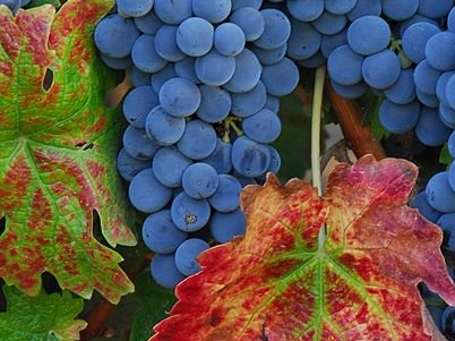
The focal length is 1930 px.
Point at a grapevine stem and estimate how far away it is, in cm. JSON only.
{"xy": [317, 128], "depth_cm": 57.6}
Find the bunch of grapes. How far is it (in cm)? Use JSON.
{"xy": [197, 8], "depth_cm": 54.8}
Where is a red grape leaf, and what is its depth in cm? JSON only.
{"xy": [319, 314], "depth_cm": 56.0}
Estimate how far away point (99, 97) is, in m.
0.564
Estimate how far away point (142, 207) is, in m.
0.563
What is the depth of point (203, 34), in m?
0.544
